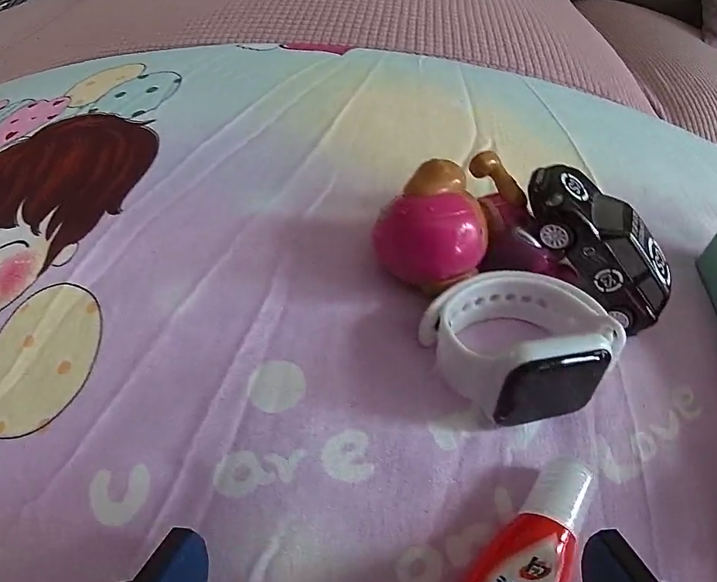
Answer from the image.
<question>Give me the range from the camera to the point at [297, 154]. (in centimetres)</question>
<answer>21.5 cm</answer>
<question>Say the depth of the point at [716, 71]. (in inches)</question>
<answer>16.9 in</answer>
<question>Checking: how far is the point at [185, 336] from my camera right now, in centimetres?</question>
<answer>15.6 cm</answer>
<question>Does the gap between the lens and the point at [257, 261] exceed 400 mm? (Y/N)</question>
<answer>N</answer>
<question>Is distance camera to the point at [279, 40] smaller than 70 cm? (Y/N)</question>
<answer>Y</answer>
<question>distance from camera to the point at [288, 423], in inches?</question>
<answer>5.5 in</answer>
